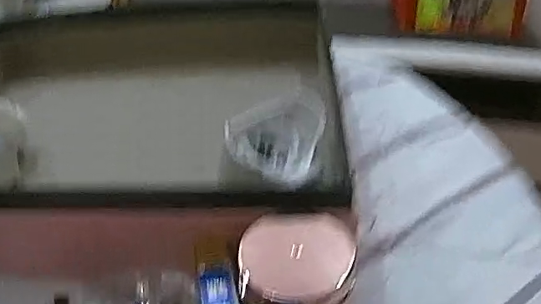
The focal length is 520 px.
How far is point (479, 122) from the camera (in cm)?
109.4
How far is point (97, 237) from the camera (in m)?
0.24
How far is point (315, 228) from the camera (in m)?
0.20
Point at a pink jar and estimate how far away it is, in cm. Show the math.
Location: (297, 260)
Edge pixels: (240, 292), (350, 292)
Size in the image = 350 - 240 = 110 px
Physical size ≈ 4.1 cm
Depth = focal length · physical size / size in the image = 520 · 4.1 / 110 = 19.4 cm
